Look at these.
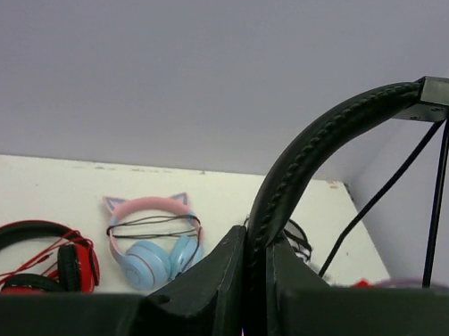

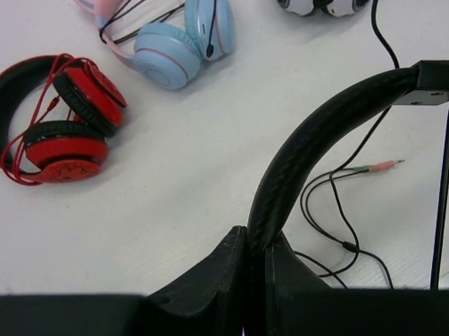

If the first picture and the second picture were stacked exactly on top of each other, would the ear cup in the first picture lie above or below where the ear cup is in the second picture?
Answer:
below
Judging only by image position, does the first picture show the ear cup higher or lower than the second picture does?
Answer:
lower
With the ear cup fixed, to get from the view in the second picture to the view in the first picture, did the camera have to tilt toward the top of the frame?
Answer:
yes
